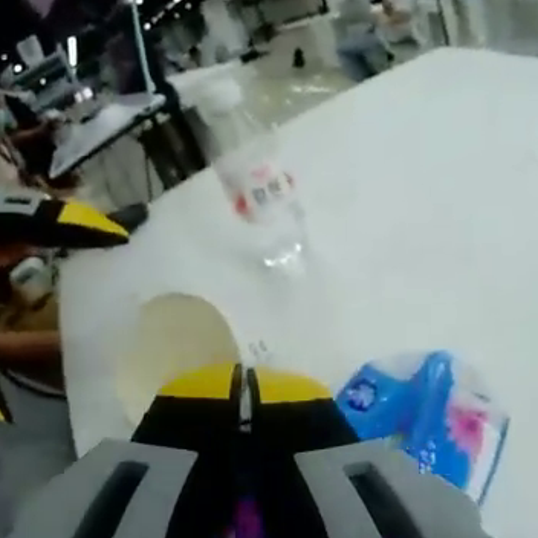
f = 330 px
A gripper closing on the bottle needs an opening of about 5.5 cm.
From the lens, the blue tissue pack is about 11.1 cm away.
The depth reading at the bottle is 26.0 cm.
